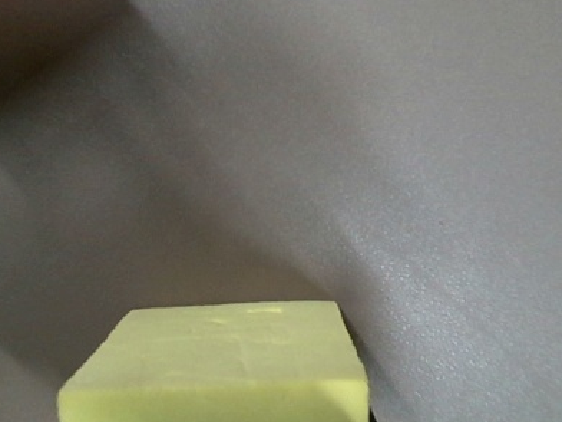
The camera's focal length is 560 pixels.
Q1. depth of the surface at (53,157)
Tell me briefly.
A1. Roughly 16.2 cm from the viewpoint.

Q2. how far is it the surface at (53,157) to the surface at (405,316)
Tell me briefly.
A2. About 11.6 cm apart.

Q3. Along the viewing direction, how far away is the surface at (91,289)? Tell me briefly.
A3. That's 16.7 cm.

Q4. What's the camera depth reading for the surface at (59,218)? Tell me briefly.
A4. 16.4 cm or so.

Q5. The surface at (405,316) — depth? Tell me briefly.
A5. Roughly 17.1 cm.

